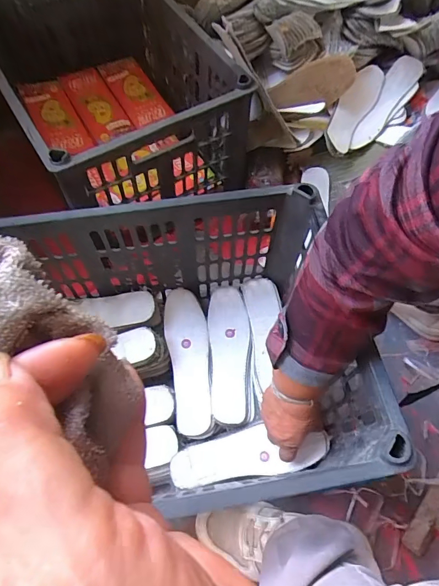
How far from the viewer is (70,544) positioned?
2.45 inches

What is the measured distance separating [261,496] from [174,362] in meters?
0.334

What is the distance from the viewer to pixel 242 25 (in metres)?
0.714

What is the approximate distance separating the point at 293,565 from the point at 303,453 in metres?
0.201

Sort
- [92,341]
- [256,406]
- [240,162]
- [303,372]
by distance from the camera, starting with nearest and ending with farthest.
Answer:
[92,341] → [303,372] → [256,406] → [240,162]

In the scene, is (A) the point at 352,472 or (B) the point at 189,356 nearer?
(A) the point at 352,472

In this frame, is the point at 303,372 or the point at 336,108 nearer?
the point at 303,372

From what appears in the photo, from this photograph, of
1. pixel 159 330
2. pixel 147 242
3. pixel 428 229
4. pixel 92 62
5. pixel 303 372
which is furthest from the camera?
pixel 92 62

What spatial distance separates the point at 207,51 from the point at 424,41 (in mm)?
408

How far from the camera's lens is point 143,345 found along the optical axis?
1.933 ft

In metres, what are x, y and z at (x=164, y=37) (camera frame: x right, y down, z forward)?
(-0.118, -0.547, 0.828)

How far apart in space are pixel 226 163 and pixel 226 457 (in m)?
0.518

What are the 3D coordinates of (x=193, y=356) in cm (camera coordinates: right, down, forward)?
(-4.2, 10.5, 63.8)

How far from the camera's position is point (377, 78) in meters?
0.761

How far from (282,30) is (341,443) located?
2.335 feet

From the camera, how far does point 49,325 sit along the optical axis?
0.366ft

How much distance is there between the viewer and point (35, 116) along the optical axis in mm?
845

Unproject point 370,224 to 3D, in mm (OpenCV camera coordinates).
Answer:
(105, -47, 268)

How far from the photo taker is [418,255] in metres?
0.249

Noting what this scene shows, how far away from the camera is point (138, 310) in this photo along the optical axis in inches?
24.20

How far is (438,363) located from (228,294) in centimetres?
39.2

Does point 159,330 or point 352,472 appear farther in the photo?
point 159,330

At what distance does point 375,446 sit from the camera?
1.221 feet
